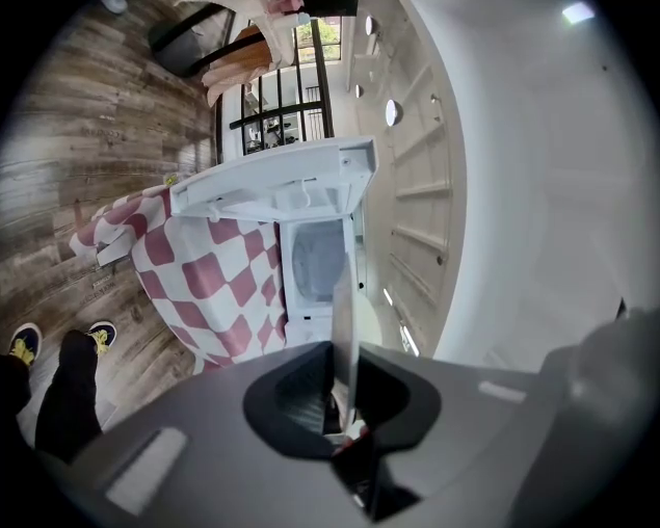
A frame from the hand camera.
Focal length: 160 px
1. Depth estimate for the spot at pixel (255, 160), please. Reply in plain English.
The depth is 12.6 cm.
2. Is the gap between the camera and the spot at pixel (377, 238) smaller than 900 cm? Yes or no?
yes
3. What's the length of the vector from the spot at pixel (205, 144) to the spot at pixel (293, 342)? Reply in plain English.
Roughly 156.5 cm in a straight line.
